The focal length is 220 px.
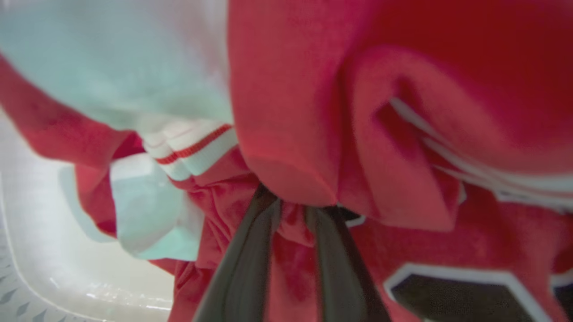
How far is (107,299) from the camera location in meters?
0.120

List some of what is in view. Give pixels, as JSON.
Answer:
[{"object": "clothing", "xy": [287, 111]}]

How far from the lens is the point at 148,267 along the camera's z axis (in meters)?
0.127

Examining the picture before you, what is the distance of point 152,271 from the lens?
12.8cm
